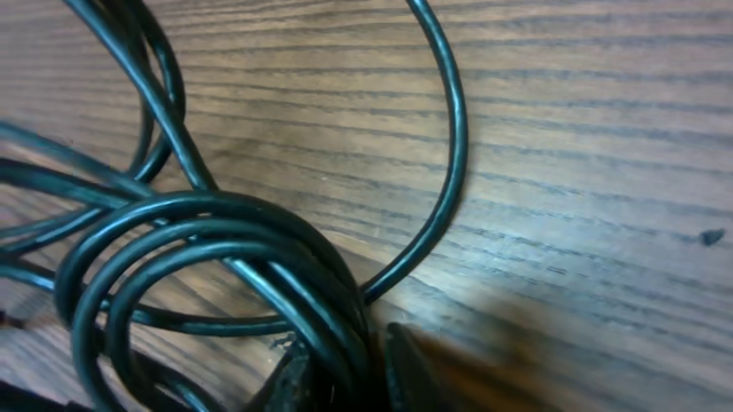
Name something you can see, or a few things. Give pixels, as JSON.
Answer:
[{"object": "coiled cables", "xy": [196, 229]}]

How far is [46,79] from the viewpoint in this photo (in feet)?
0.667

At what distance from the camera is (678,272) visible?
8.7 cm

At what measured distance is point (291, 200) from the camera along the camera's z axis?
0.417 feet

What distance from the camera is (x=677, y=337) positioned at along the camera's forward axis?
83mm

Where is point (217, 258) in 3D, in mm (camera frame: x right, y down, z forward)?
(-29, 11, 74)

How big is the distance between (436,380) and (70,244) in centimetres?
16.0

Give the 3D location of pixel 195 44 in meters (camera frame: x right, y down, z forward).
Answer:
(-0.078, -0.074, 0.171)

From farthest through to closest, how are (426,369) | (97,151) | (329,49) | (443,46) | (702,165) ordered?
(97,151) → (329,49) → (443,46) → (702,165) → (426,369)

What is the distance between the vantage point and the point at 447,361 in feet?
0.317

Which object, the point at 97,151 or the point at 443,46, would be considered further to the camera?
the point at 97,151

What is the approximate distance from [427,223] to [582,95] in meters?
0.058

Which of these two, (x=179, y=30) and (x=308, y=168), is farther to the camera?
(x=179, y=30)

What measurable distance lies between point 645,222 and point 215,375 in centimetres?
12.9

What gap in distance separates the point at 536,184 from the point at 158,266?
0.095m

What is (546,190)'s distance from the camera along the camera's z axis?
0.335ft

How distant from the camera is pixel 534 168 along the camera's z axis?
0.345 feet

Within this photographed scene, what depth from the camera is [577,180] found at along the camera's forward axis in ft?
0.329
